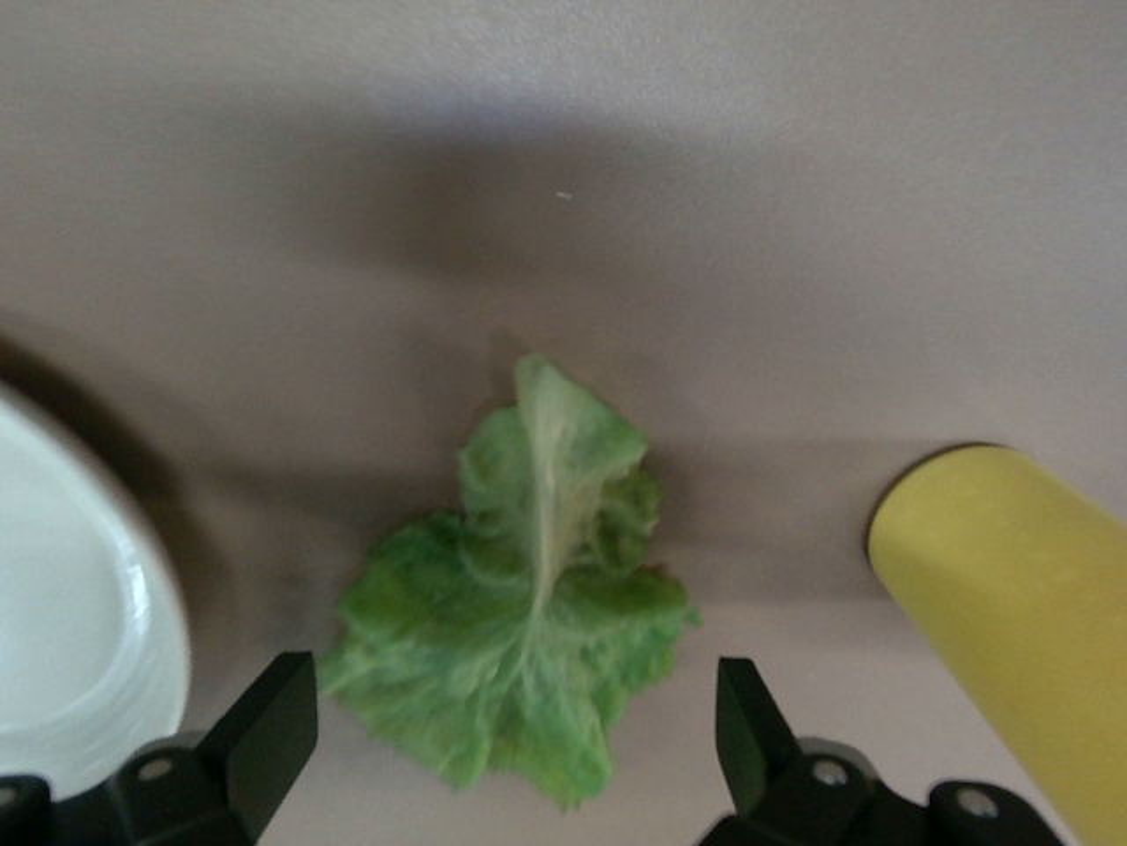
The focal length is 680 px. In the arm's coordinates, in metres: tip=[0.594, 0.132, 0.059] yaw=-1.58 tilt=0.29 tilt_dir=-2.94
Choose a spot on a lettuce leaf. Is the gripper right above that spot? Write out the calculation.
Lettuce leaf: pixel (522, 598)
Where the gripper would land: (520, 566)
Offset right in the picture: about 0.000 m
Offset up in the picture: about -0.012 m
Picture right, in the arm's axes = (cos(yaw), sin(yaw)) = (cos(-1.58), sin(-1.58)) = (-0.009, -1.000)
Picture up, in the arm's axes = (-sin(yaw), cos(yaw)) = (1.000, -0.009)
Move = offset right * picture right + offset up * picture up = 0.000 * (-0.009, -1.000) + (-0.012) * (1.000, -0.009) = (-0.012, 0.000) m
Goal = tip + move = (0.594, 0.132) + (-0.012, 0.000) = (0.582, 0.132) m
Distance to move = sqrt((-0.012)^2 + 0.000^2) = 0.012 m
Lined up (within 0.02 m)? 0.012 < 0.02, so yes
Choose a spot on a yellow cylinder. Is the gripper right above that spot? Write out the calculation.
Yellow cylinder: pixel (1020, 615)
Where the gripper would land: (520, 566)
Offset right in the picture: about 0.124 m
Offset up in the picture: about 0.009 m (measured parallel to the ground, though from here the point appears below the landing spot)
Picture right, in the arm's axes = (cos(yaw), sin(yaw)) = (cos(-1.58), sin(-1.58)) = (-0.009, -1.000)
Picture up, in the arm's axes = (-sin(yaw), cos(yaw)) = (1.000, -0.009)
Move = offset right * picture right + offset up * picture up = 0.124 * (-0.009, -1.000) + 0.009 * (1.000, -0.009) = (0.008, -0.124) m
Goal = tip + move = (0.594, 0.132) + (0.008, -0.124) = (0.602, 0.008) m
Distance to move = sqrt(0.008^2 + (-0.124)^2) = 0.124 m
Lined up (within 0.02 m)? 0.124 >= 0.02, so no
